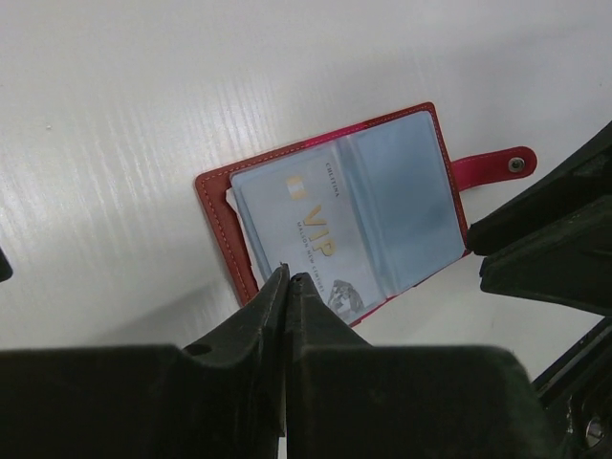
### the depth at the silver-grey card at (311, 240)? A rough figure will do.
19 cm

### From the camera's point of view, which is nearer: pixel (385, 40) or the card holder at (222, 215)?
the card holder at (222, 215)

### Distance of pixel (13, 254) from the lens? A rough figure will do.
14 cm

### From where this photo was taken, how far away is pixel (364, 183)? A rough figure will do.
20 cm

### Give the depth of pixel (277, 74) relative to the camera. A rough figure will do.
19 cm

### Give me the range from the camera to pixel (396, 134). A rough figure will do.
21 cm

